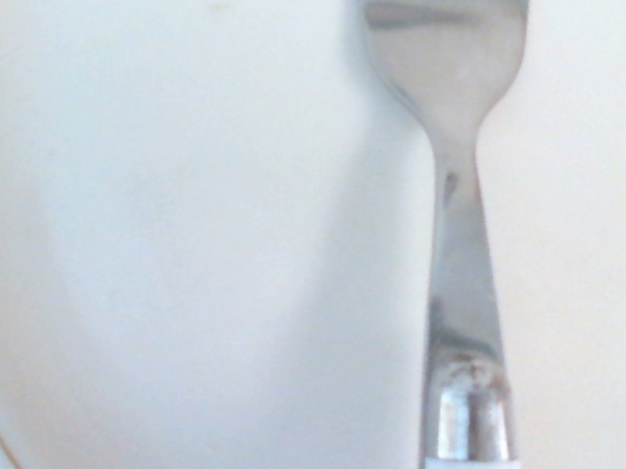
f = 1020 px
<question>Range to the fork at [453, 71]? No need to be exact.</question>
<answer>158 mm.</answer>
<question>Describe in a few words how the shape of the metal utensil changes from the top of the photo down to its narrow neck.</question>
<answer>Wide, tapering to a narrow neck</answer>
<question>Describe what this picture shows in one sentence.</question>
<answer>A close-up, slightly blurry view of part of a silver metal utensil that looks like a fork, lying on a whitish surface and casting a soft shadow to its left.</answer>
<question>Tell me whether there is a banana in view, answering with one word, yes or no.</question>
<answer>No</answer>
